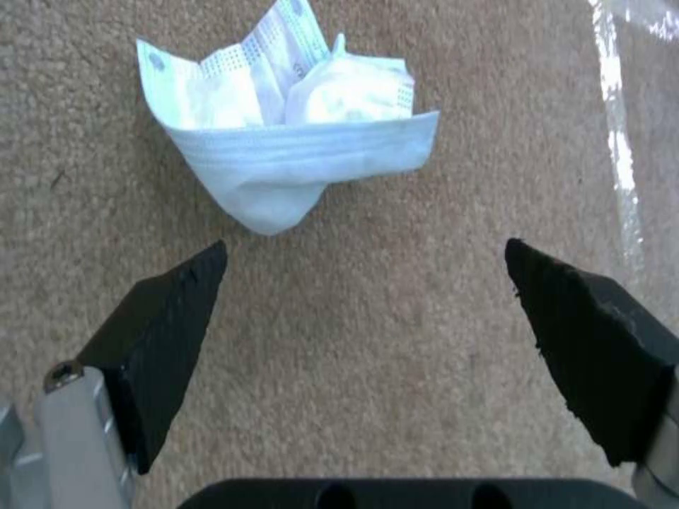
nearer of pixel (588, 396) and pixel (231, 213): pixel (588, 396)
distance between pixel (231, 213) and pixel (49, 259): 6.5 cm
depth at pixel (238, 52): 16.4 cm
